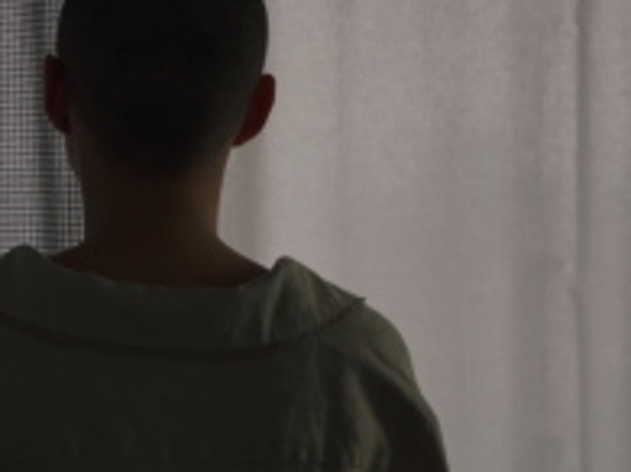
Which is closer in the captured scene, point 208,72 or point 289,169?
point 208,72

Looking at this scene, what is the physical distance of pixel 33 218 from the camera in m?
1.69

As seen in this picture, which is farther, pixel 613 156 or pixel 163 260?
pixel 613 156

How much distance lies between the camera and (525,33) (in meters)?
1.87

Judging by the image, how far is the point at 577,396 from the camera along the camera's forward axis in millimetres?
1875

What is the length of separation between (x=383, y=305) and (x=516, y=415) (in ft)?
0.60

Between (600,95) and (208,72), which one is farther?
(600,95)

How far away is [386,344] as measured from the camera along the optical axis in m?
1.09

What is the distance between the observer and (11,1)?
169 centimetres

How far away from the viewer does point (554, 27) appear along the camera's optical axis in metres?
1.88

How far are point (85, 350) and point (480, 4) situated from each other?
3.16 feet

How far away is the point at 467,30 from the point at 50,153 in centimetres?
48

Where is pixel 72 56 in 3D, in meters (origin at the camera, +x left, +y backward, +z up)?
(0.15, -1.05, 0.11)

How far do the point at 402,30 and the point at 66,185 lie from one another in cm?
41

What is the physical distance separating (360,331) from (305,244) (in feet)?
2.58

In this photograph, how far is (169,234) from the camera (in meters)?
1.07

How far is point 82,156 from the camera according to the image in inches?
42.7

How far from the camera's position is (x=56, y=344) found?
1.00m

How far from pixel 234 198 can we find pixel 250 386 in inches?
31.8

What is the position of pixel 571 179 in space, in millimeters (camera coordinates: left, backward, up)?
(-271, -1884, 61)

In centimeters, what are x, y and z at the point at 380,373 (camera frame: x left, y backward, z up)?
(-4, -107, -8)
